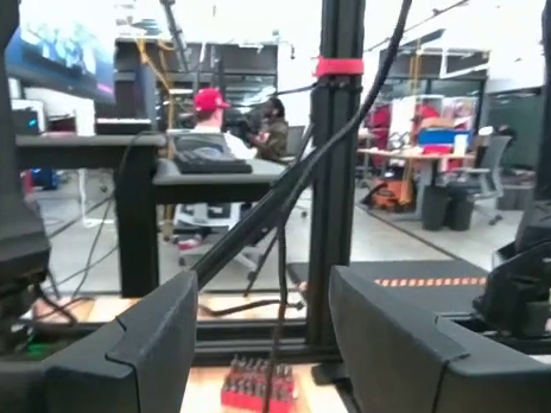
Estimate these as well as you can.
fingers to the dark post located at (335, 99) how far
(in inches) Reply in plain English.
About 12.1 in from the dark post located at (335, 99).

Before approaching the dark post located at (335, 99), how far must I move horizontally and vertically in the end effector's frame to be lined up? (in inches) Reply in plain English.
In gripper coordinates, pointing the fingers straight at the dark post located at (335, 99) calls for a shift of 3.4 in right and 1.4 in up.

